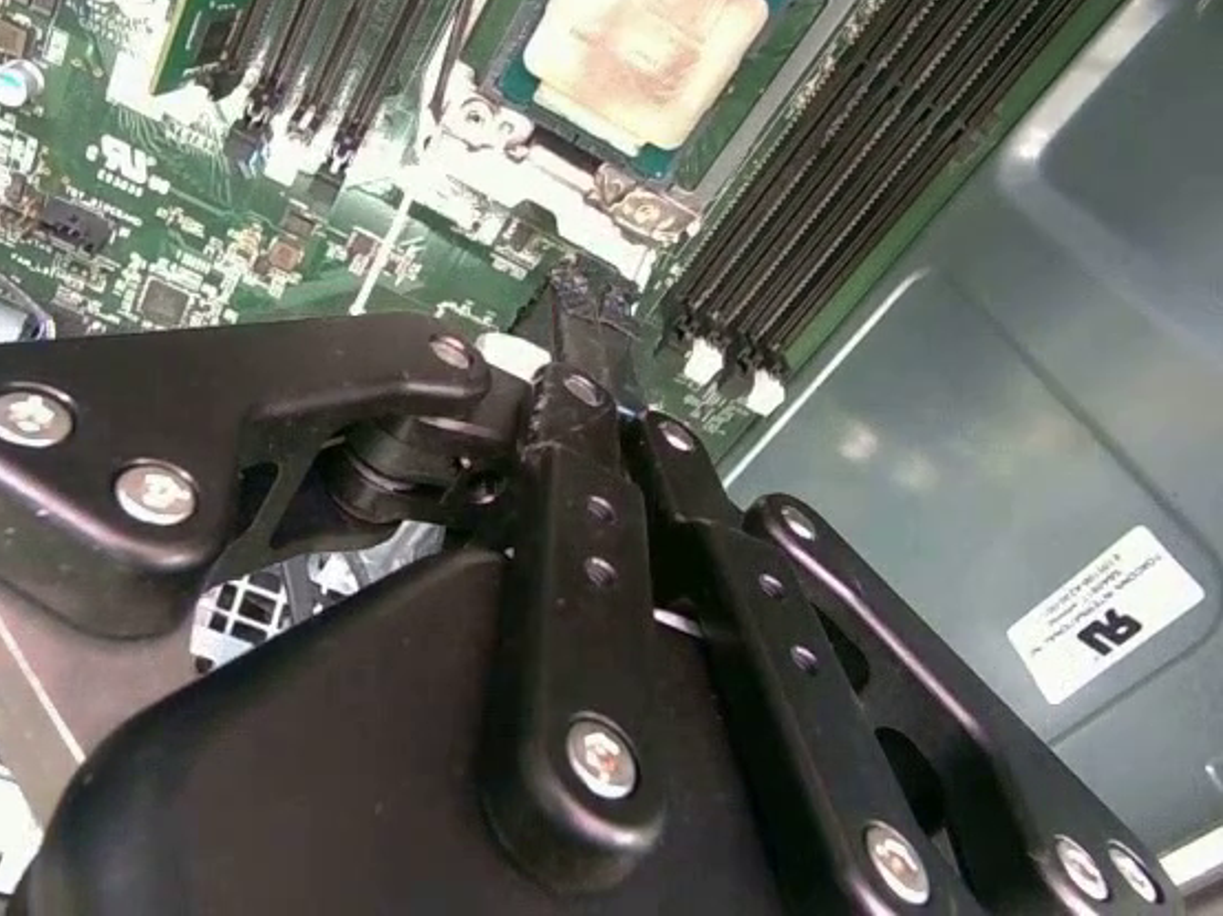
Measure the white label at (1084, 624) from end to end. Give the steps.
Physical size ≈ 3.0 cm
Endpoints: (1028, 667), (1175, 558)
Size in pixels = √((1175 - 1028)² + (667 - 558)²) = 183 px
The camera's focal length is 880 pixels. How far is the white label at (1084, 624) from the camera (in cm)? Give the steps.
Depth = focal length · physical size / size in pixels = 880 · 3.0 / 183 = 14.4 cm
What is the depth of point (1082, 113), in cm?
19.8
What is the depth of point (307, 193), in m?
0.22
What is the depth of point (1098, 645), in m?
0.14
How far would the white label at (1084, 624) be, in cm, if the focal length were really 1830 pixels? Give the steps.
Depth = focal length · physical size / size in pixels = 1830 · 3.0 / 183 = 30.0 cm
